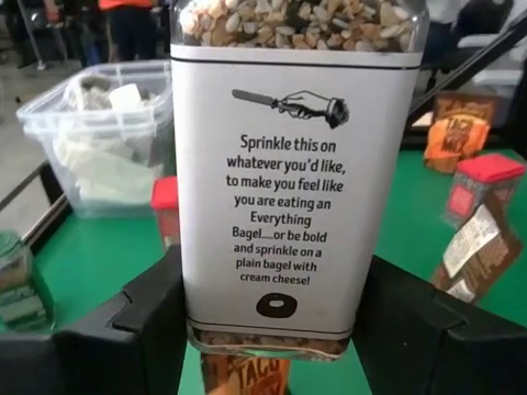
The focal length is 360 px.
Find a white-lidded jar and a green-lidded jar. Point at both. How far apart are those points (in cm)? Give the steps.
White-lidded jar: pixel (294, 70), depth ≈ 5.9 cm
Green-lidded jar: pixel (11, 283), depth ≈ 32.4 cm
Offset in the image plane ≈ 23.3 cm
Depth offset = 32.4 − 5.9 = 26.5 cm
Total distance = √(offset in the image plane² + depth offset²) = √(23.3² + 26.5²) = 35.3 cm
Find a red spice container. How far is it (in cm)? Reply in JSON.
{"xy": [489, 171], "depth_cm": 42.0}
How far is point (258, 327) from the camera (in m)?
0.084
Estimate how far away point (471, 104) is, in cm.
53.0
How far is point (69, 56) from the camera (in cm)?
476.8
